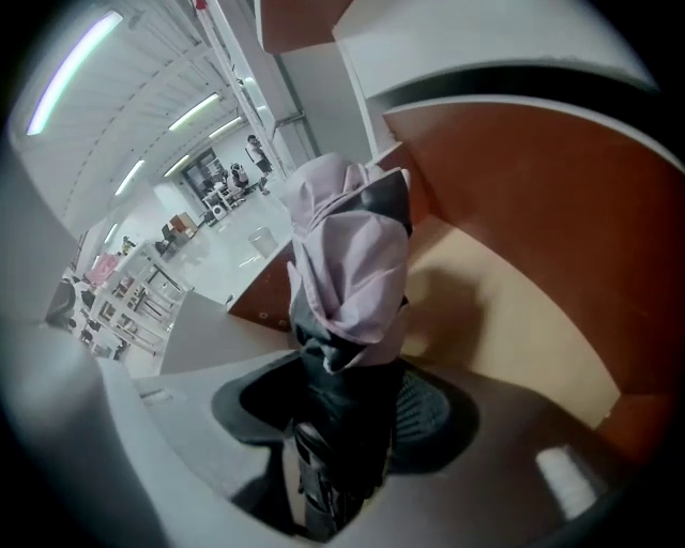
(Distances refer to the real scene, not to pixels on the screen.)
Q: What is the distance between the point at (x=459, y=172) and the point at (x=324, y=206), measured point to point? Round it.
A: 11 cm
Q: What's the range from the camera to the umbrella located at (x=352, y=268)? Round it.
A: 6 cm
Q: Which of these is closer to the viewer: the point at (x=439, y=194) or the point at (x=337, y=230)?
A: the point at (x=337, y=230)
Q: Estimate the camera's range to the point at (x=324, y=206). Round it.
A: 7 cm
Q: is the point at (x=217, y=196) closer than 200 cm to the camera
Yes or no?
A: no
